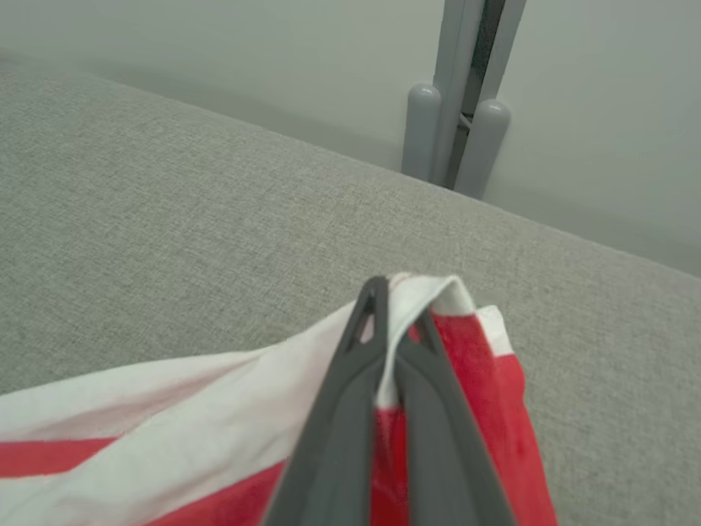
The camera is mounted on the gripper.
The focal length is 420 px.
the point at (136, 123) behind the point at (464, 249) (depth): 5.2 cm.
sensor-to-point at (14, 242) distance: 19.9 cm.
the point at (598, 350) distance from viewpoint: 17.0 cm.
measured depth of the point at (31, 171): 22.6 cm.
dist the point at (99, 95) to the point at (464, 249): 23.7 cm.
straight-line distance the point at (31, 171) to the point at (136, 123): 5.8 cm.
